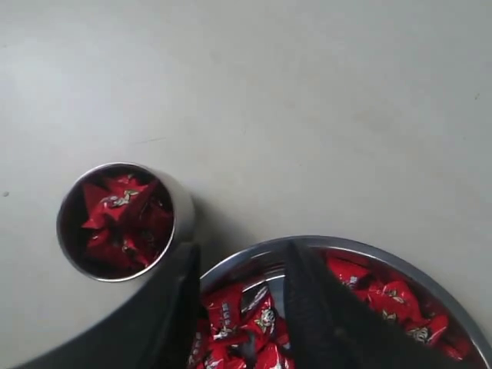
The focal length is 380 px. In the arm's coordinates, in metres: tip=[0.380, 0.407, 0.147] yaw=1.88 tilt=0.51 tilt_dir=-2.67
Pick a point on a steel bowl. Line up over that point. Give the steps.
Steel bowl: at (255, 265)
Spot straight below the gripper: (256, 245)
Error right in the picture ≈ -0.001 m
Error up in the picture ≈ -0.014 m
Picture right, in the arm's axes = (cos(yaw), sin(yaw)) = (cos(1.88), sin(1.88)) = (-0.304, 0.953)
Picture up, in the arm's axes = (-sin(yaw), cos(yaw)) = (-0.953, -0.304)
Move = error right * picture right + error up * picture up = -0.001 * (-0.304, 0.953) + (-0.014) * (-0.953, -0.304) = (0.014, 0.003) m
Target = tip + move = (0.380, 0.407) + (0.014, 0.003) = (0.394, 0.410) m
Length of the move = sqrt(0.014^2 + 0.003^2) = 0.014 m
Lined up to begin with (within 0.02 m)? 0.014 < 0.02, so yes
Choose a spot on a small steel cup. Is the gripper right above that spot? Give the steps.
Small steel cup: at (72, 214)
Spot straight below the gripper: (256, 245)
Error right in the picture ≈ -0.102 m
Error up in the picture ≈ 0.017 m
Picture right, in the arm's axes = (cos(yaw), sin(yaw)) = (cos(1.88), sin(1.88)) = (-0.304, 0.953)
Picture up, in the arm's axes = (-sin(yaw), cos(yaw)) = (-0.953, -0.304)
Move = error right * picture right + error up * picture up = -0.102 * (-0.304, 0.953) + 0.017 * (-0.953, -0.304) = (0.015, -0.102) m
Target = tip + move = (0.380, 0.407) + (0.015, -0.102) = (0.395, 0.305) m
Length of the move = sqrt(0.015^2 + (-0.102)^2) = 0.103 m
Lined up (within 0.02 m)? 0.103 >= 0.02, so no
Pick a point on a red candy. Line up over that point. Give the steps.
Red candy: at (347, 272)
Spot straight below the gripper: (256, 245)
Error right in the picture ≈ 0.062 m
Error up in the picture ≈ -0.018 m
Picture right, in the arm's axes = (cos(yaw), sin(yaw)) = (cos(1.88), sin(1.88)) = (-0.304, 0.953)
Picture up, in the arm's axes = (-sin(yaw), cos(yaw)) = (-0.953, -0.304)
Move = error right * picture right + error up * picture up = 0.062 * (-0.304, 0.953) + (-0.018) * (-0.953, -0.304) = (-0.002, 0.065) m
Target = tip + move = (0.380, 0.407) + (-0.002, 0.065) = (0.378, 0.472) m
Length of the move = sqrt((-0.002)^2 + 0.065^2) = 0.065 m
Lined up to begin with (within 0.02 m)? 0.065 >= 0.02, so no
